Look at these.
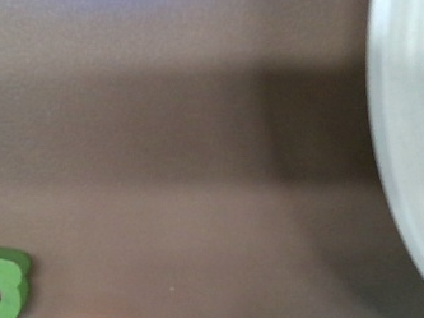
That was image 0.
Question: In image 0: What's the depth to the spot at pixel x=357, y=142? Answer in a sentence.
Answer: The depth is 0.13m.

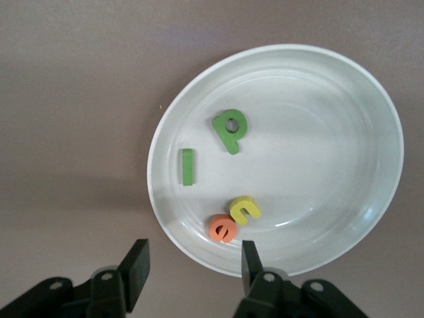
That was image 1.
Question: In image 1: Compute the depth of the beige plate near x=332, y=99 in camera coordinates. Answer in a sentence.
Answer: Its depth is about 0.19m.

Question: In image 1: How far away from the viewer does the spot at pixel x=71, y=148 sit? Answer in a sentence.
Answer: That's 0.21m.

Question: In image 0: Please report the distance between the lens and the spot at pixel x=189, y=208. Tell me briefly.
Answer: About 0.13m.

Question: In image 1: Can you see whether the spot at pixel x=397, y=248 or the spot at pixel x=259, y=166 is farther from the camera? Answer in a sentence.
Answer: I think the spot at pixel x=397, y=248.

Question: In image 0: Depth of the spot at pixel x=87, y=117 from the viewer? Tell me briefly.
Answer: Maybe 0.13m.

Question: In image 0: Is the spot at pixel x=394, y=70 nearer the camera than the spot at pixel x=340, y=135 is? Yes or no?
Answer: Yes.

